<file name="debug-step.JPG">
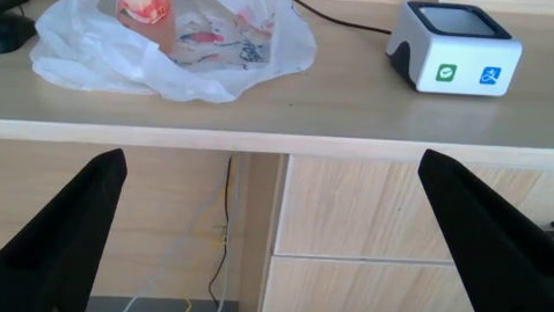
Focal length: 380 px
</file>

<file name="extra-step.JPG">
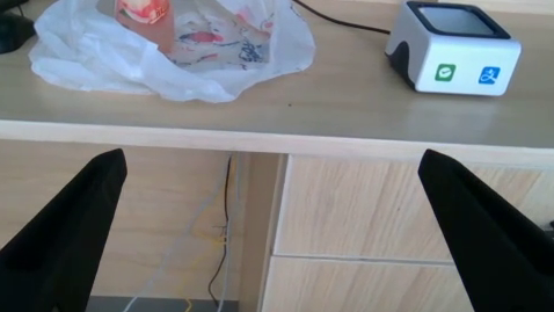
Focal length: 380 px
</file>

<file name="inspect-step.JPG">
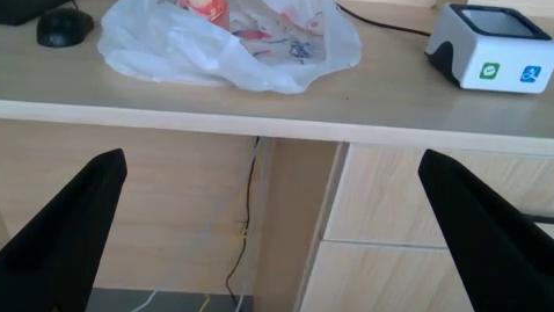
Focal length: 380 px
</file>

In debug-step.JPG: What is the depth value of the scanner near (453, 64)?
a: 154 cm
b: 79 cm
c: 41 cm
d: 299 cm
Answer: c
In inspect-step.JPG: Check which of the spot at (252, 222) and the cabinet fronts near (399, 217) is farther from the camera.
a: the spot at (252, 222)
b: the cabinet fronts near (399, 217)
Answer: a
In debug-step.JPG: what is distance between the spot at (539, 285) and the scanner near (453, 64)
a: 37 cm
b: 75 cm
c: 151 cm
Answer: a
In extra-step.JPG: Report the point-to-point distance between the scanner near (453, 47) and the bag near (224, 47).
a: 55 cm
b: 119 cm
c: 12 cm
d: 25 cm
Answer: d
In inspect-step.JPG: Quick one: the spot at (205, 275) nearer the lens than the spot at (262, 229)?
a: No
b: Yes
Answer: a
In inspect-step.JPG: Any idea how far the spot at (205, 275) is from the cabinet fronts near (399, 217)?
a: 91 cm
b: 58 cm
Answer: a
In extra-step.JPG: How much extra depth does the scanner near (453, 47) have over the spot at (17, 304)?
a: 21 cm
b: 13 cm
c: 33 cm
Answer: c
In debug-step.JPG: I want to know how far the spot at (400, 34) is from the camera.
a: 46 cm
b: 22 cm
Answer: a
